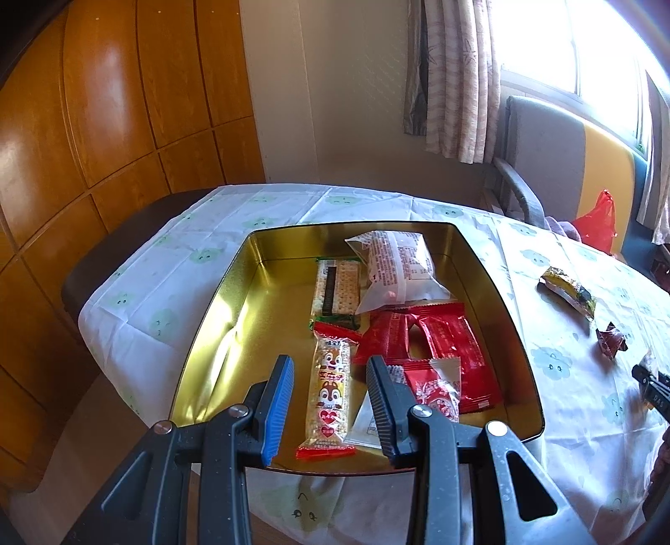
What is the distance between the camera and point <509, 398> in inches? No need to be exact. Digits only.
7
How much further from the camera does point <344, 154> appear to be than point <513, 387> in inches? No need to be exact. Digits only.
47
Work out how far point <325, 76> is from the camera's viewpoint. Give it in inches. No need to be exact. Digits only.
41
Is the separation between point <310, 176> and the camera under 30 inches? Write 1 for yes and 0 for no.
0
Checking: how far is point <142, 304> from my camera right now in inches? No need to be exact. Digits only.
13
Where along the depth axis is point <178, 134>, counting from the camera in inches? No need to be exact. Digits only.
37
